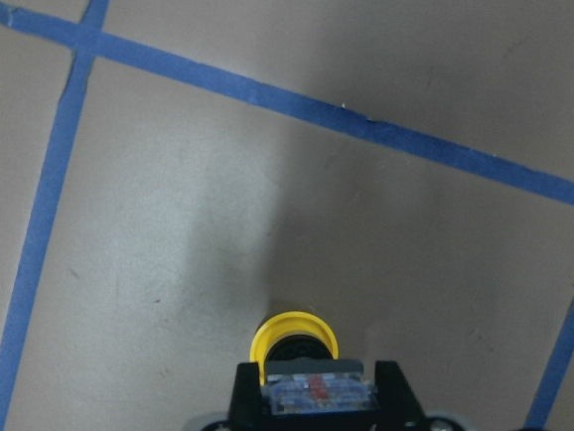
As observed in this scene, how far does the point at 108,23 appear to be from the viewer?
18.7cm

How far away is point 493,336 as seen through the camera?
212mm

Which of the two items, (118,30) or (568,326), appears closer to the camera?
(118,30)

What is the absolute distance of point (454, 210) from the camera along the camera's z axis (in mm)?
204

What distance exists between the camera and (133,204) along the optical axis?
0.642 ft

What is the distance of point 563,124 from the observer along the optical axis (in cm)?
20.3

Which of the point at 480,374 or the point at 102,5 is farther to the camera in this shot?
the point at 480,374

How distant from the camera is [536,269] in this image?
210 millimetres

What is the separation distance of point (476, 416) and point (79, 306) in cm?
18.9

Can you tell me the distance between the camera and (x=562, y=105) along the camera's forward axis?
202 mm

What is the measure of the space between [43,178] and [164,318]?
78 millimetres

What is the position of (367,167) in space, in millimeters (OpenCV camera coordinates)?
(35, -21, 200)

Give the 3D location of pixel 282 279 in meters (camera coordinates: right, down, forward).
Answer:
(-0.002, 0.028, 0.203)

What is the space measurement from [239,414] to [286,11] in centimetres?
15.4

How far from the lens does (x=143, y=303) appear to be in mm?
201

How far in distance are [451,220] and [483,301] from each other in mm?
41

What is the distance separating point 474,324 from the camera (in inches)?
8.30

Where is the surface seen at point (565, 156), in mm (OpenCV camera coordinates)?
(123, -26, 205)

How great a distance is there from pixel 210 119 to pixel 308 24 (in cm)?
5.6

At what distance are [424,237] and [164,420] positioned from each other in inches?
5.66
